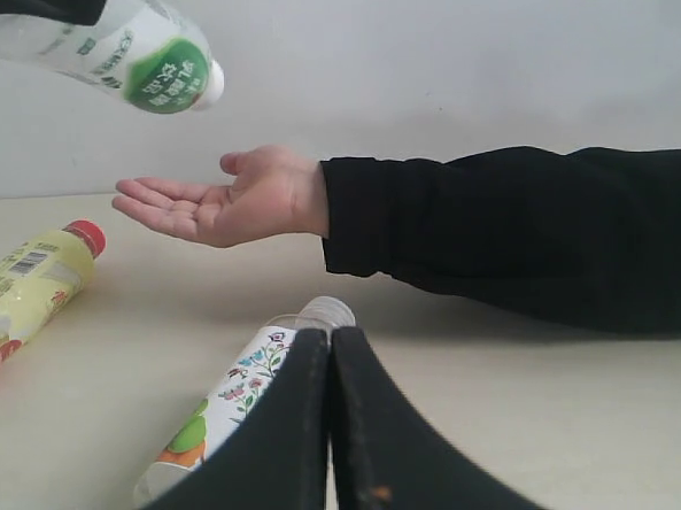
Prompt: How far must the fingertips go to be at the black sleeve near [509, 234] in centimetres?
Response: approximately 28.6 cm

